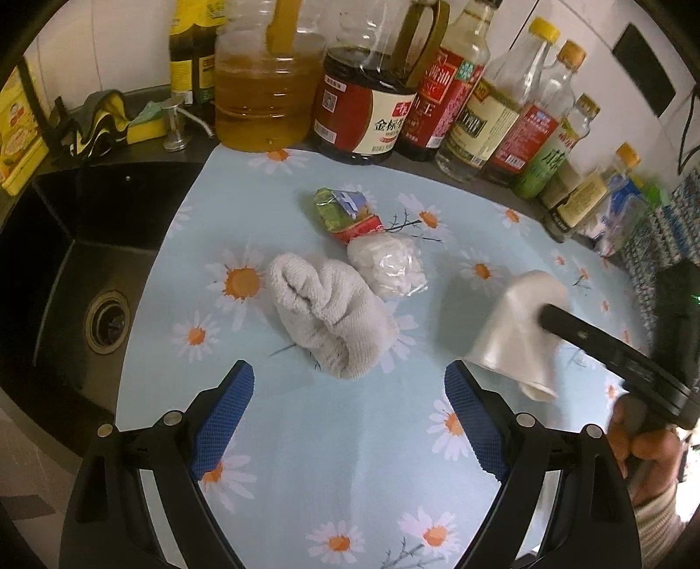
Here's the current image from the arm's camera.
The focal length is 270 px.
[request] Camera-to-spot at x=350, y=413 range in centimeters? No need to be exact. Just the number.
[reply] 17
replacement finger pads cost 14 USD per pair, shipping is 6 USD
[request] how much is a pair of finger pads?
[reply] A pair of finger pads is 14 USD.
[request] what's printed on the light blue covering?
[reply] white daisies with orange centers
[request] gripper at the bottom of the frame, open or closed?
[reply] open
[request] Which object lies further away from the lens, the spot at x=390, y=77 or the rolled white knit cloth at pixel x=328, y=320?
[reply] spot at x=390, y=77
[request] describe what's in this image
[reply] A gripper over a flowered blue surface with a bunched whitish cloth, a crumpled clear plastic ball and a small colorful wrapper, with a black sink on the left, bottles along the back and a second hand-held gripper on the right.
